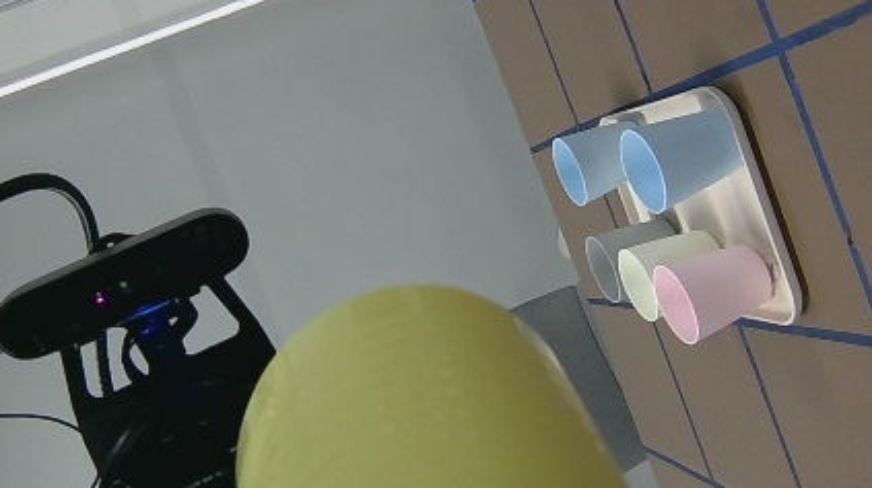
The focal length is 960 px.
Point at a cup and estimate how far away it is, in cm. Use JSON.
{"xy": [712, 291], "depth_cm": 84.7}
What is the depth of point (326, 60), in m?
2.73
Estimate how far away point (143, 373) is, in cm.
31.7
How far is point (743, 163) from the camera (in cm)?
80.5
